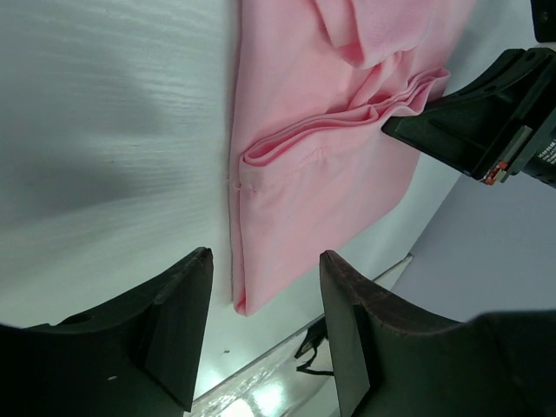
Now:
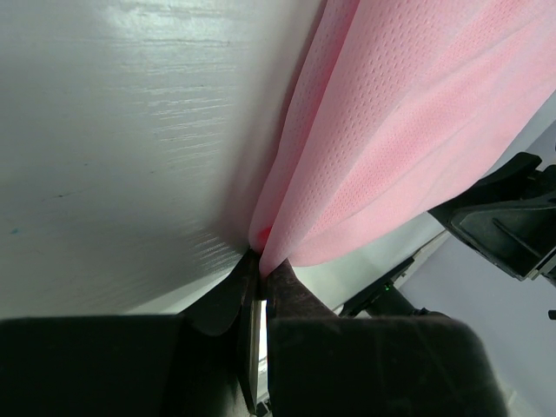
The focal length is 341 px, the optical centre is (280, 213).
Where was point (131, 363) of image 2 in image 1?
on the gripper
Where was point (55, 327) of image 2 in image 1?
on the gripper
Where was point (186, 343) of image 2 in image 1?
on the gripper
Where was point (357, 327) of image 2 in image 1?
on the gripper
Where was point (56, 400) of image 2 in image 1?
on the gripper
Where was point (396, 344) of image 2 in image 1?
on the gripper
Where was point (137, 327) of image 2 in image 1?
on the gripper
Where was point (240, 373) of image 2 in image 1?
on the gripper
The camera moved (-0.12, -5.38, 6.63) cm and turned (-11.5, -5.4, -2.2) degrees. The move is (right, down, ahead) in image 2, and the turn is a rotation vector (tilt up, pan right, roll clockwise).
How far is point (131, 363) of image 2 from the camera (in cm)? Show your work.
Same point in image 1: it moves with the camera, so can't triangulate
Estimated depth ≈ 3.1 cm
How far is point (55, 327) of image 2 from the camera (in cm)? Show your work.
Same point in image 1: it moves with the camera, so can't triangulate
Estimated depth ≈ 3.4 cm
